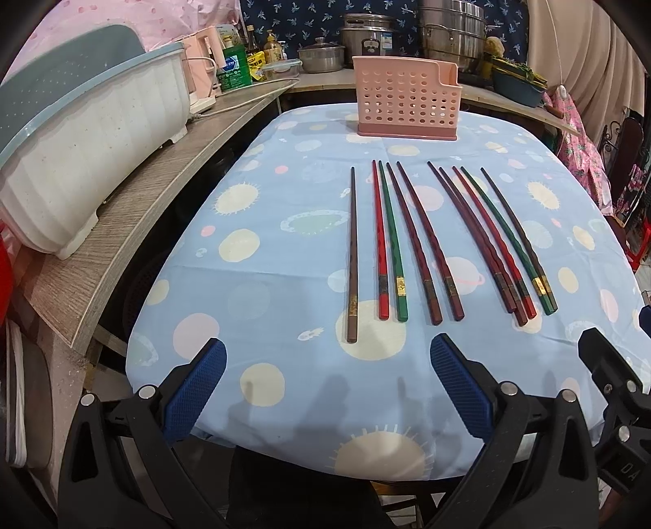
true distance the surface at x=503, y=267 to the surface at x=499, y=137 (centimeters): 38.3
true distance the surface at x=345, y=200 to the surface at x=318, y=154 (centimeters): 12.9
true distance the surface at x=420, y=319 to the surface at x=467, y=445 (centimeters): 10.7
further back: the surface at x=345, y=200 or the surface at x=420, y=319: surface at x=345, y=200
the surface at x=499, y=137 camera distance (centimeters): 38.5
camera depth of the surface at x=503, y=267 (centimeters): 19.7
which farther the surface at x=318, y=154 or the surface at x=129, y=193: surface at x=318, y=154
